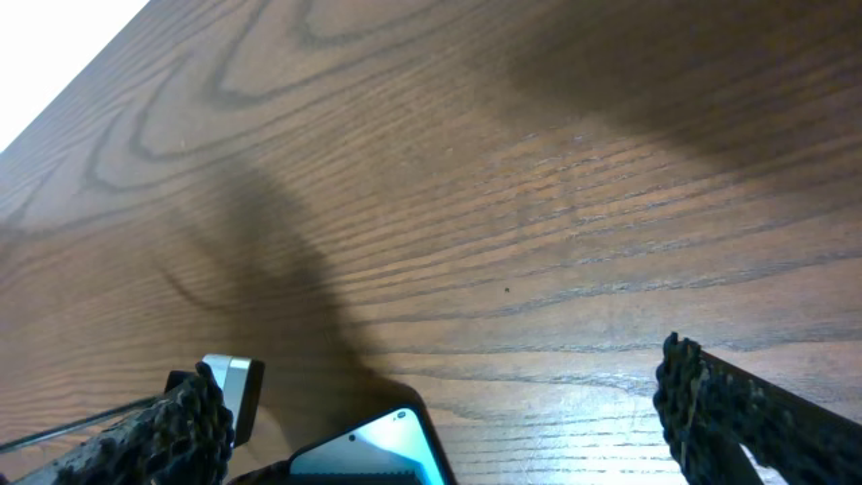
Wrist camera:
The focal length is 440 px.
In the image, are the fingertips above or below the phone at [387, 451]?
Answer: above
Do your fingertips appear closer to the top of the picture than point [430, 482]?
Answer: yes
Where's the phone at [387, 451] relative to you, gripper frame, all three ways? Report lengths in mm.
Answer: 22 left, 134 down and 97 forward
